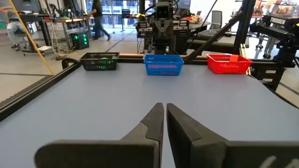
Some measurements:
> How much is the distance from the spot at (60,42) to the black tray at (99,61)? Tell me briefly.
approx 486.7 cm
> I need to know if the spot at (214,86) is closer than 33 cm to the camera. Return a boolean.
false
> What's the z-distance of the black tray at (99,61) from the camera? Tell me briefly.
Close to 61.2 cm.
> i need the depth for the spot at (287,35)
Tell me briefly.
About 65.8 cm from the camera.
